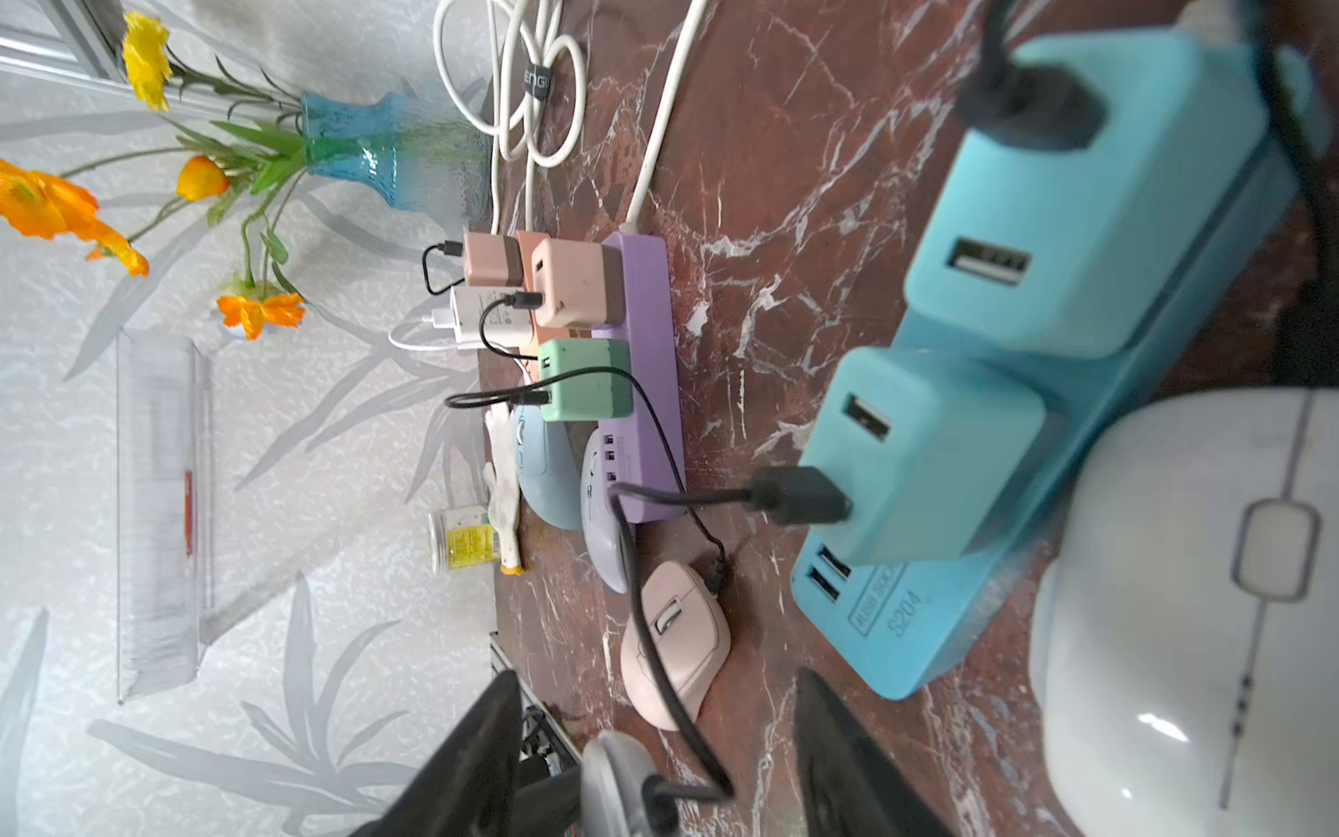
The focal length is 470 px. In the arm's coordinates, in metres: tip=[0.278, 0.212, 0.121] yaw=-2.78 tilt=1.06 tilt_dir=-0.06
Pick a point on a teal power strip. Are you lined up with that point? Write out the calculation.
Teal power strip: at (904, 617)
Going straight down, the gripper lands at: (901, 592)
Offset right in the image ≈ 0.001 m
Offset up in the image ≈ -0.007 m
Image right, in the arm's axes = (cos(yaw), sin(yaw)) = (cos(-2.78), sin(-2.78)) = (-0.935, -0.354)
Image up, in the arm's axes = (-sin(yaw), cos(yaw)) = (0.354, -0.935)
Move = offset right × image right + offset up × image up = 0.001 × (-0.935, -0.354) + (-0.007) × (0.354, -0.935) = (-0.003, 0.006) m
New position = tip + move = (0.278, 0.212) + (-0.003, 0.006) = (0.275, 0.218) m
Distance to move = √((-0.003)² + 0.006²) = 0.007 m
Lined up (within 0.02 m)? 0.007 < 0.02, so yes
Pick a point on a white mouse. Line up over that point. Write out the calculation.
White mouse: at (1183, 667)
Going straight down, the gripper lands at: (901, 592)
Offset right in the image ≈ 0.056 m
Offset up in the image ≈ 0.010 m (as if seen from straight overhead; perspective puts the point's pixel below the landing spot)
Image right, in the arm's axes = (cos(yaw), sin(yaw)) = (cos(-2.78), sin(-2.78)) = (-0.935, -0.354)
Image up, in the arm's axes = (-sin(yaw), cos(yaw)) = (0.354, -0.935)
Move = offset right × image right + offset up × image up = 0.056 × (-0.935, -0.354) + 0.010 × (0.354, -0.935) = (-0.049, -0.029) m
New position = tip + move = (0.278, 0.212) + (-0.049, -0.029) = (0.229, 0.183) m
Distance to move = √((-0.049)² + (-0.029)²) = 0.057 m
Lined up already (within 0.02 m)? 0.057 ≥ 0.02, so no
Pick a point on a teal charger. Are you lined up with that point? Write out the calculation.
Teal charger: at (923, 446)
Going straight down, the gripper lands at: (901, 592)
Offset right in the image ≈ 0.027 m
Offset up in the image ≈ 0.048 m
Image right, in the arm's axes = (cos(yaw), sin(yaw)) = (cos(-2.78), sin(-2.78)) = (-0.935, -0.354)
Image up, in the arm's axes = (-sin(yaw), cos(yaw)) = (0.354, -0.935)
Move = offset right × image right + offset up × image up = 0.027 × (-0.935, -0.354) + 0.048 × (0.354, -0.935) = (-0.008, -0.054) m
New position = tip + move = (0.278, 0.212) + (-0.008, -0.054) = (0.270, 0.158) m
Distance to move = √((-0.008)² + (-0.054)²) = 0.055 m
Lined up (within 0.02 m)? 0.055 ≥ 0.02, so no
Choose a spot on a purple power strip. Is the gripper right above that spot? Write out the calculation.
Purple power strip: at (639, 463)
Going straight down, the gripper lands at: (901, 592)
Offset right in the image ≈ -0.152 m
Offset up in the image ≈ 0.013 m
Image right, in the arm's axes = (cos(yaw), sin(yaw)) = (cos(-2.78), sin(-2.78)) = (-0.935, -0.354)
Image up, in the arm's axes = (-sin(yaw), cos(yaw)) = (0.354, -0.935)
Move = offset right × image right + offset up × image up = -0.152 × (-0.935, -0.354) + 0.013 × (0.354, -0.935) = (0.147, 0.042) m
New position = tip + move = (0.278, 0.212) + (0.147, 0.042) = (0.425, 0.254) m
Distance to move = √(0.147² + 0.042²) = 0.153 m
Lined up (within 0.02 m)? 0.153 ≥ 0.02, so no
